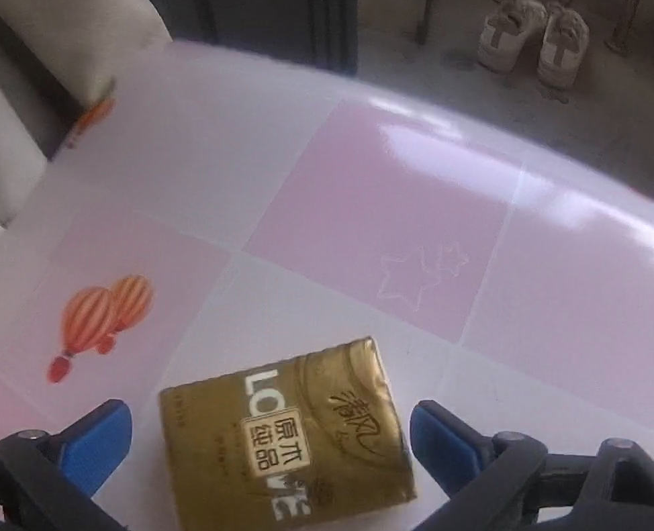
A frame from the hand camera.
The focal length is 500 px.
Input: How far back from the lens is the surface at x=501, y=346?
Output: 190 mm.
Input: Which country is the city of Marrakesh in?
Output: Morocco
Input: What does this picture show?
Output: A gripper with blue pads is positioned around a gold packet on a pink and white table, with a pair of light-coloured shoes on the floor beyond.
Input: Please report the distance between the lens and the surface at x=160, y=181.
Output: 231 mm.
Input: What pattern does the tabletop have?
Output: It has pink and white squares decorated with hot air balloons and star outlines.
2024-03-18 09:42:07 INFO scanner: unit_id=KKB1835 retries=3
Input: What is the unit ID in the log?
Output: The unit ID in the log is KKB1835.
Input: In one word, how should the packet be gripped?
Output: Gently
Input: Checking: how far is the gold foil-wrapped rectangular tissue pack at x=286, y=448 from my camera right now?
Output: 128 mm.
